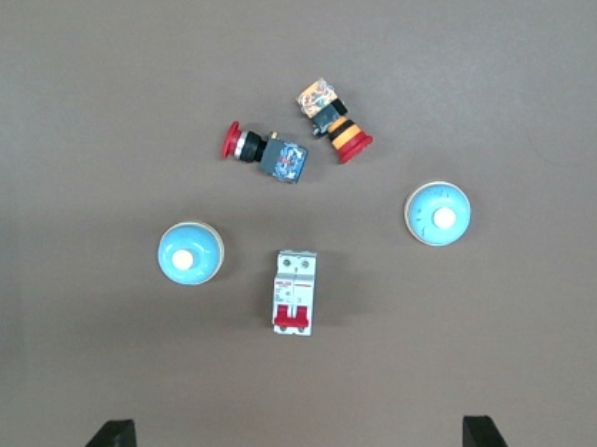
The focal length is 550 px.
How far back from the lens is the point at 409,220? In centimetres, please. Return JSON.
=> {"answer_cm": 53.1}
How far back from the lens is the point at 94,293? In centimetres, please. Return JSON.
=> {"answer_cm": 58.3}
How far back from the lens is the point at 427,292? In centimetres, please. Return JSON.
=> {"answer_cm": 56.1}
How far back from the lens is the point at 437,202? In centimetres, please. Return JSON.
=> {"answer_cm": 51.2}
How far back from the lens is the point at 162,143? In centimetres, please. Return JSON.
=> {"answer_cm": 55.5}
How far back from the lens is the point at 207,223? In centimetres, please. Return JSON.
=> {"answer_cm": 56.4}
